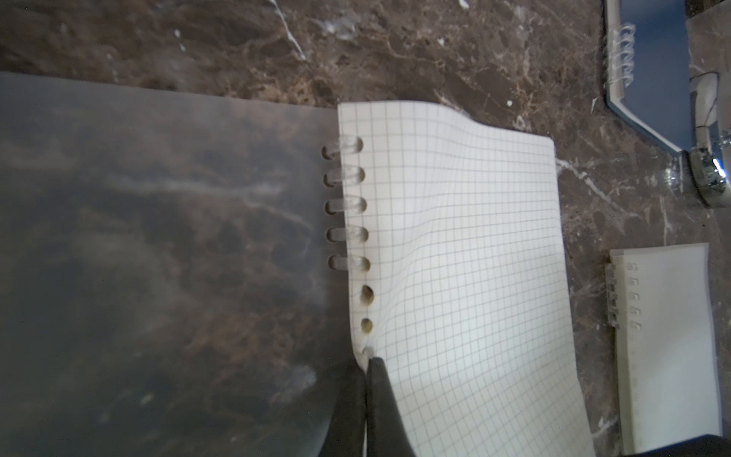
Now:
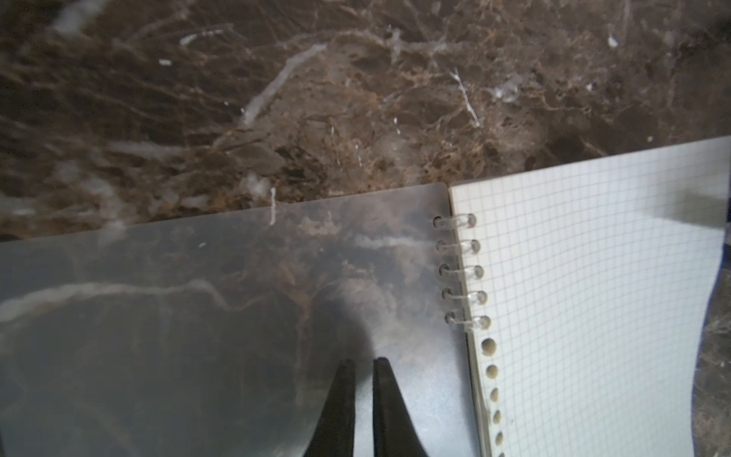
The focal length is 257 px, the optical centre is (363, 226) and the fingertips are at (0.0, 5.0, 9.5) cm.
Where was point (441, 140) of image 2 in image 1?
[250, 68]
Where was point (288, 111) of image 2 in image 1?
out of view
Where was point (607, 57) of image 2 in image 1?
[459, 16]
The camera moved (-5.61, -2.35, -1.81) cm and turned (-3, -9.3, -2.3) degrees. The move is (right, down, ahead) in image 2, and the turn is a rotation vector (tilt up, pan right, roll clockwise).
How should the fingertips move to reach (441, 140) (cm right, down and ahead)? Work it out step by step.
Same point in image 1: (250, 68)
Lens distortion: small
Without the rotation = (250, 68) rotated by (3, 9.3, 2.3) degrees = (300, 55)
Disparity in x = 300 − 441 = -141 px
Pixels from centre = 300 − 363 = -63 px
Depth = (focal length × move right − pixels from centre × move ahead) ÷ disparity = (257 × (-5.61) − (-63) × (-1.81)) ÷ (-141) = (-1441.77 − 114.03) ÷ (-141) = -1555.8 ÷ (-141) = 11.0 cm
Right of the camera ≈ 3.3 cm
Down from the camera ≈ -3.5 cm
From the fingertips = (right, down, depth) − fingertips = (3.3, -3.5, 11.0) − (0.0, 5.0, 9.5) = (3.3, -8.5, 1.5) cm
Between the fingers? no
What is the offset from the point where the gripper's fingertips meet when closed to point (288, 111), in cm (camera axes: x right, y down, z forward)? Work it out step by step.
Same point in image 1: out of view, so can't triangulate
Estimated depth ≈ 9.3 cm
Right of the camera ≈ -2.7 cm
Down from the camera ≈ -3.9 cm
From the fingertips = (right, down, depth) − fingertips = (-2.7, -3.9, 9.3) − (0.0, 5.0, 9.5) = (-2.7, -8.9, -0.2) cm
Between the fingers? no
